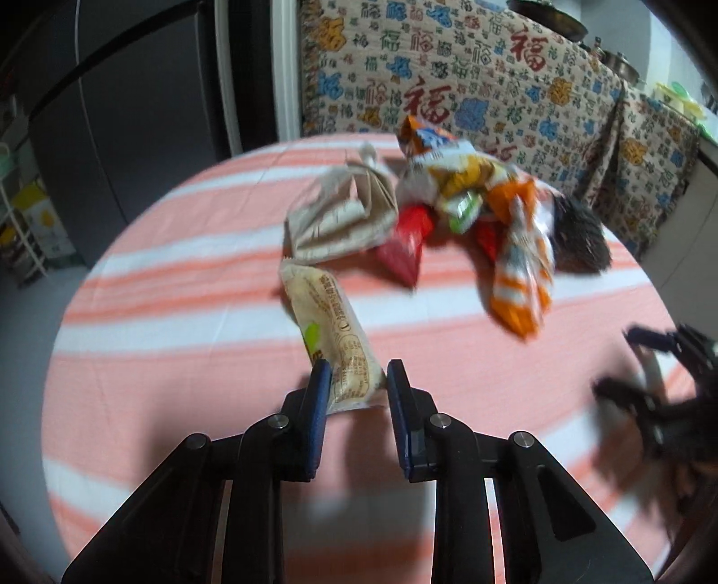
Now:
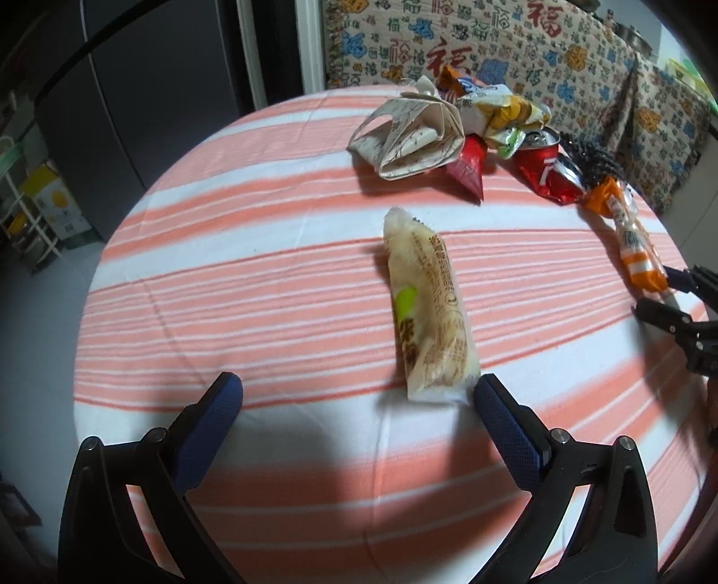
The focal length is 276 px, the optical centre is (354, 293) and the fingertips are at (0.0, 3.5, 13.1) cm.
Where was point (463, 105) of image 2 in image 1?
[414, 169]
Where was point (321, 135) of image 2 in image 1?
[266, 203]
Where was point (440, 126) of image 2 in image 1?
[367, 200]
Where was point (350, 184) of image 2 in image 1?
[276, 270]
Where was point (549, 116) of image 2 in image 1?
[522, 165]
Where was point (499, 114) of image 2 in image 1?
[452, 180]
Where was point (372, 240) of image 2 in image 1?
[283, 340]
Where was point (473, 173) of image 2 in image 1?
[409, 254]
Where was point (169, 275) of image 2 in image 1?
[111, 356]
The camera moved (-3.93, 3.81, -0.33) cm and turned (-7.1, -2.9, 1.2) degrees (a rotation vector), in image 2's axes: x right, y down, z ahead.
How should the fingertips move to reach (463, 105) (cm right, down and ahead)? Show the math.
In image 1: (414, 169)
Lens distortion: too large to triangulate
Depth ≈ 16.6 cm
Right of the camera ≈ 8.5 cm
Down from the camera ≈ -14.7 cm
Offset = (right, down, depth) - fingertips = (8.5, -14.7, 16.6) - (0.0, 3.5, 13.1) = (8.5, -18.2, 3.5) cm
Between the fingers? no
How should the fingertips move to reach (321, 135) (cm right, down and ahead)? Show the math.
In image 1: (266, 203)
Lens distortion: too large to triangulate
Depth ≈ 21.8 cm
Right of the camera ≈ -3.0 cm
Down from the camera ≈ -14.2 cm
Offset = (right, down, depth) - fingertips = (-3.0, -14.2, 21.8) - (0.0, 3.5, 13.1) = (-3.0, -17.7, 8.7) cm
Between the fingers? no
